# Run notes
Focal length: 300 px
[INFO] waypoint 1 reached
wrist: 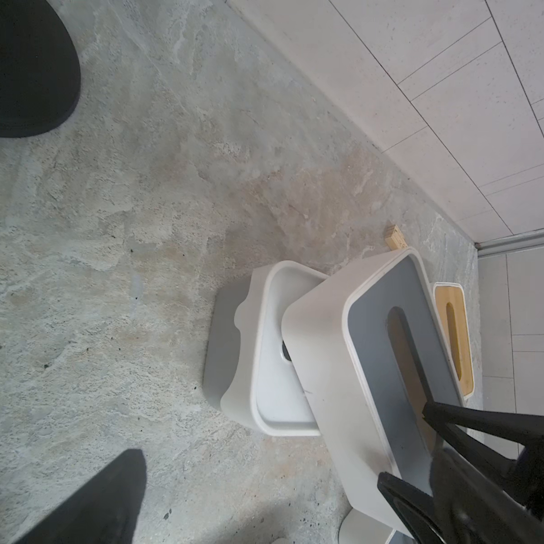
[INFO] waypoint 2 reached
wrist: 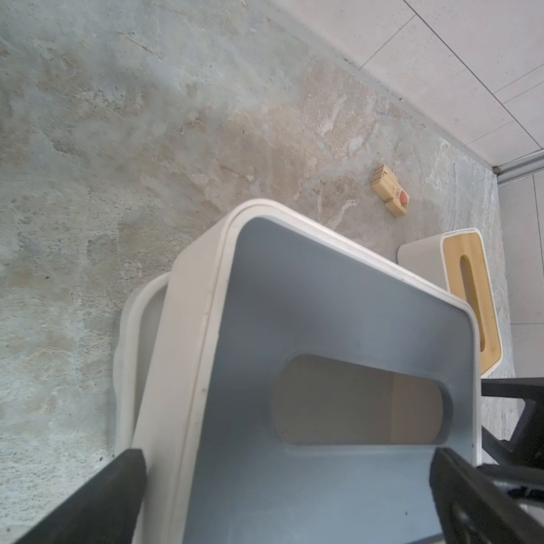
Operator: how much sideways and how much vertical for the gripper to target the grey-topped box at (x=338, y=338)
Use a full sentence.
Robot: The gripper is lined up with the grey-topped box at (x=338, y=338) once it moves 1.9 centimetres right and 1.6 centimetres up.
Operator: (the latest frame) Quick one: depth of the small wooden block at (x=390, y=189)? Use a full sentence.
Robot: The camera depth at the small wooden block at (x=390, y=189) is 38.3 centimetres.
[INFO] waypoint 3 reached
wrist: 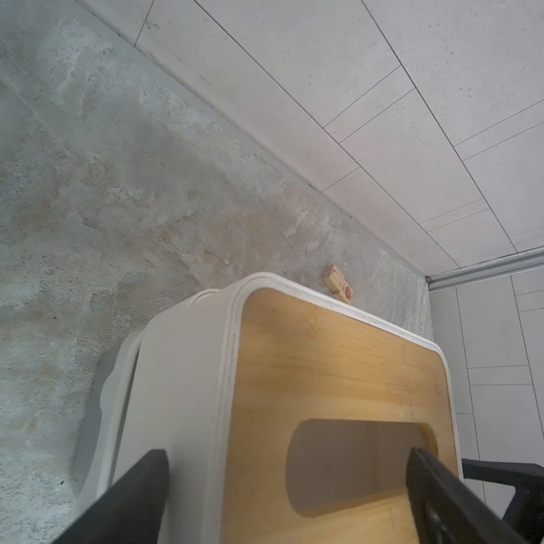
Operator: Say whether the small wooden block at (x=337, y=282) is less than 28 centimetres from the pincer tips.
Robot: Nope
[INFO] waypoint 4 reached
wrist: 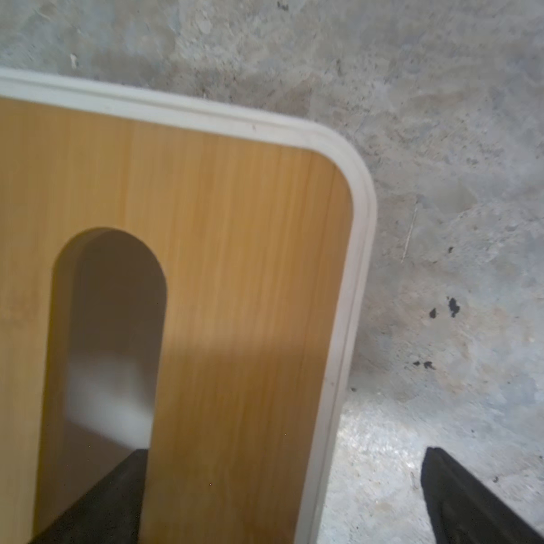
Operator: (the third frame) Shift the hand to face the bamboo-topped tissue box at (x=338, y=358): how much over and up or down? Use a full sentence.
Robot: The horizontal and vertical correction to target the bamboo-topped tissue box at (x=338, y=358) is 2.1 centimetres right and 0.1 centimetres up.
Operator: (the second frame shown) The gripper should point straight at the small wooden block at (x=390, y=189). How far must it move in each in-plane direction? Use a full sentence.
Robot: Getting the TCP in line with the small wooden block at (x=390, y=189) takes 12.6 centimetres right and 1.7 centimetres up.
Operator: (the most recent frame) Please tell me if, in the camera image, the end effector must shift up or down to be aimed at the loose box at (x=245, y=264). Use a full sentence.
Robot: Judging by the wrist camera, the tool tip reaches alignment with the loose box at (x=245, y=264) by moving up.
